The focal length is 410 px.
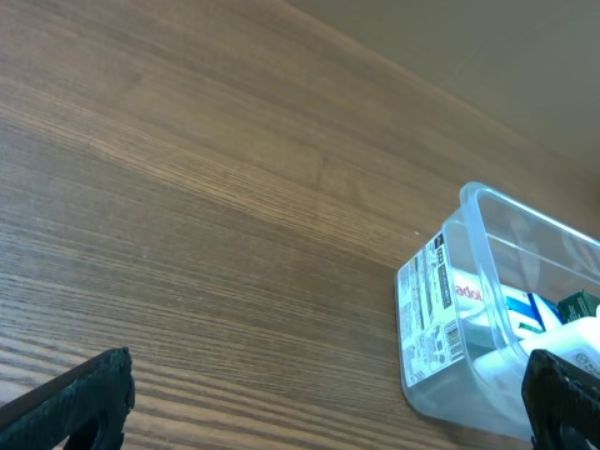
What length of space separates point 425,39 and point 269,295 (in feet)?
1.550

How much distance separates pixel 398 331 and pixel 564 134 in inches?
22.46

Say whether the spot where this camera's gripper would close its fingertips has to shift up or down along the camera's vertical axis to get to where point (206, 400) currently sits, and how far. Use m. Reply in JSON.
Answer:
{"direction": "down", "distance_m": 0.055}

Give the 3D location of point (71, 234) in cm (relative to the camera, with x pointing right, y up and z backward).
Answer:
(-12.4, -0.5, -23.0)

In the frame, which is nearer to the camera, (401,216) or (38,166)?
(38,166)

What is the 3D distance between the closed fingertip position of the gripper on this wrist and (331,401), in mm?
157

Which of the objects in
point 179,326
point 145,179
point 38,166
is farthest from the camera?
point 145,179

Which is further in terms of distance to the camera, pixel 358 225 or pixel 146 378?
pixel 358 225

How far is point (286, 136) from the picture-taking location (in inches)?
14.53

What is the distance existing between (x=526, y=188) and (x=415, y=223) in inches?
10.51

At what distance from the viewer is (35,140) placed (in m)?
0.257

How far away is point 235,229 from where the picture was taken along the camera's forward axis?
28.1cm

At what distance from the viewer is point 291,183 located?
33.4cm

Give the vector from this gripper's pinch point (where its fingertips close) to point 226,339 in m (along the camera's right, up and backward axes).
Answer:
(-0.047, -0.030, -0.136)

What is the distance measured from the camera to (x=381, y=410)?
0.244 metres

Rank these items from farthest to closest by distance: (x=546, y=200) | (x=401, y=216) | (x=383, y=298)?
1. (x=546, y=200)
2. (x=401, y=216)
3. (x=383, y=298)

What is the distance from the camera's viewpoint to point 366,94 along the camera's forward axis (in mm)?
489

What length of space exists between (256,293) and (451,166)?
32.2 cm

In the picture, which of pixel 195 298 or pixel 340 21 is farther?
pixel 340 21

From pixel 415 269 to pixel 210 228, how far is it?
0.142 metres

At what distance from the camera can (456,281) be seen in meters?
0.230

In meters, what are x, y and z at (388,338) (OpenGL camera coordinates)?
(0.062, -0.079, -0.280)

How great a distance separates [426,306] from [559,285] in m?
0.158

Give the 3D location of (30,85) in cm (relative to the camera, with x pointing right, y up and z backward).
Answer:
(-17.6, 9.2, -28.0)

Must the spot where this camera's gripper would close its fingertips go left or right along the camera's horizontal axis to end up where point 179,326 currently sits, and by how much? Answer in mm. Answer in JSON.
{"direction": "left", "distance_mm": 71}

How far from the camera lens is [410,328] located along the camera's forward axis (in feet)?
0.862

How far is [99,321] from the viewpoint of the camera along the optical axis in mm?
209
